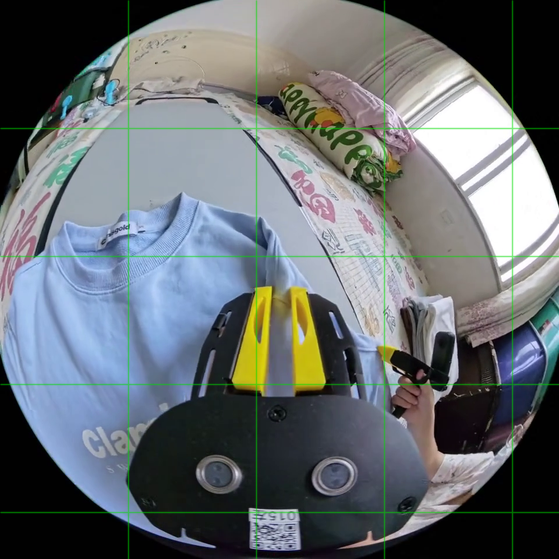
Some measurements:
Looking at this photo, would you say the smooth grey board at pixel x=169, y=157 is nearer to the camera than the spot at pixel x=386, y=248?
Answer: yes
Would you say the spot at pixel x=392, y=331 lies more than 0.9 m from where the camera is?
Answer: no
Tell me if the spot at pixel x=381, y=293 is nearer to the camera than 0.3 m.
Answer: no
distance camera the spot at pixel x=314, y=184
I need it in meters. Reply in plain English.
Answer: By my estimate, the spot at pixel x=314, y=184 is 0.73 m from the camera.
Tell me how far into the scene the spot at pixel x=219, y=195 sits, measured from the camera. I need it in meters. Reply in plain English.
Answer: The z-distance from the camera to the spot at pixel x=219, y=195 is 0.38 m.
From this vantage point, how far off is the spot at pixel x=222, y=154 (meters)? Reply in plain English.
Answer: The range from the camera to the spot at pixel x=222, y=154 is 0.46 m.
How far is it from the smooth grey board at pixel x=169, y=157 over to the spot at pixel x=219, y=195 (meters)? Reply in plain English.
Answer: From the smooth grey board at pixel x=169, y=157 to the spot at pixel x=219, y=195 it is 0.25 m.
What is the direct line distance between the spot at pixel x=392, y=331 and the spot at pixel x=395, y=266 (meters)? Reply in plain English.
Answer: As the crow flies, the spot at pixel x=392, y=331 to the spot at pixel x=395, y=266 is 0.52 m.
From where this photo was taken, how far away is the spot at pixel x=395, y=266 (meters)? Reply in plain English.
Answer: From where the picture was taken, the spot at pixel x=395, y=266 is about 0.91 m away.
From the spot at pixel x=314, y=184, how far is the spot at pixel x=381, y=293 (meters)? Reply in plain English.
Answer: The real-world distance between the spot at pixel x=314, y=184 and the spot at pixel x=381, y=293 is approximately 0.61 m.
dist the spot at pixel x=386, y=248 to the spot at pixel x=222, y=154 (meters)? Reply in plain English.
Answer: Going straight from the spot at pixel x=386, y=248 to the spot at pixel x=222, y=154 covers 1.05 m.
